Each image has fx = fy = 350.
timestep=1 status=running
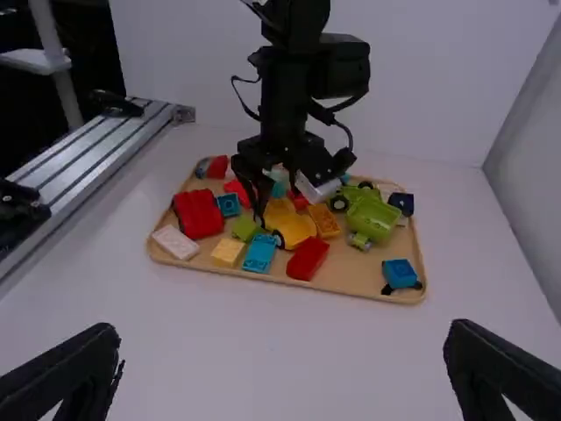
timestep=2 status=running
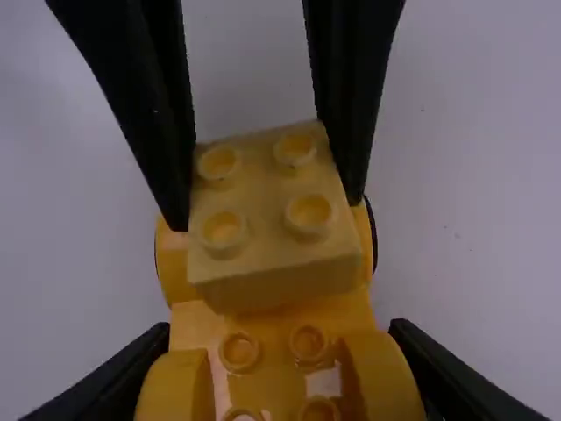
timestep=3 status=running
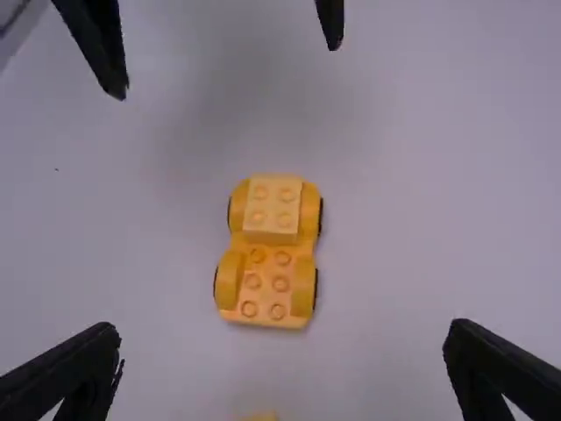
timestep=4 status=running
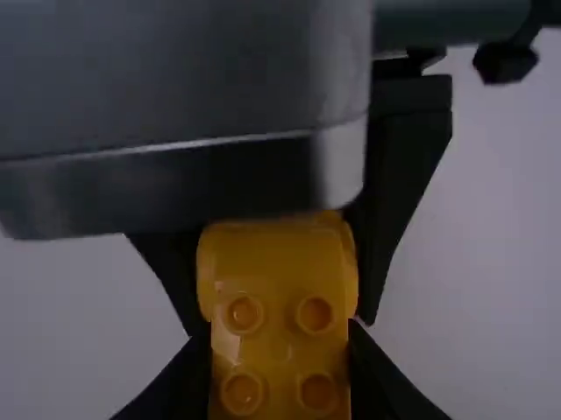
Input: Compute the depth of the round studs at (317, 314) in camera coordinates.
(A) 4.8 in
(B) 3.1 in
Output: (B)
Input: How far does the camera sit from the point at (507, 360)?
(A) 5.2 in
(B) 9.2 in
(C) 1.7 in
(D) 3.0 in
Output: (A)
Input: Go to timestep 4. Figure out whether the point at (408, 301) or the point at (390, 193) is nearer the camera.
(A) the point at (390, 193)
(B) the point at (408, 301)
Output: (A)
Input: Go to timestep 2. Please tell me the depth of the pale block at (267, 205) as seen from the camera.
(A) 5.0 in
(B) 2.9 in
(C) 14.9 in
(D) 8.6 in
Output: (B)
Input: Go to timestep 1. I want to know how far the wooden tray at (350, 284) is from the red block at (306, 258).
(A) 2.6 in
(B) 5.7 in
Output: (A)
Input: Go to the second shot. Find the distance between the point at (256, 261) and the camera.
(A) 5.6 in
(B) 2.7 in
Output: (B)
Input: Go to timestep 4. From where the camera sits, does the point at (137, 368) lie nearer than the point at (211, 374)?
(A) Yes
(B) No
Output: (B)
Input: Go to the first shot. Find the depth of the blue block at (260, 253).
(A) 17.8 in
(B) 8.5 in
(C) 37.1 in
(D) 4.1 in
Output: (A)
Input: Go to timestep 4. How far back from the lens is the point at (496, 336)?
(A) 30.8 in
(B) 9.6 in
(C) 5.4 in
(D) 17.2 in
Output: (C)
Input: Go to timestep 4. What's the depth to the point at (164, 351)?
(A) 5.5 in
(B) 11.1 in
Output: (A)
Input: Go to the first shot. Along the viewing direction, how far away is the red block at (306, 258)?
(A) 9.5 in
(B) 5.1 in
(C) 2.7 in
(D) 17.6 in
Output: (D)
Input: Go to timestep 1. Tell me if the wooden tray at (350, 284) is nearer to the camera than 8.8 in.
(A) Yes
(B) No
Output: (B)
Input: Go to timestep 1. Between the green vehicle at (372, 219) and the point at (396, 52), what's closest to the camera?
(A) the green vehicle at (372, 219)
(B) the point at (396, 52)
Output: (A)
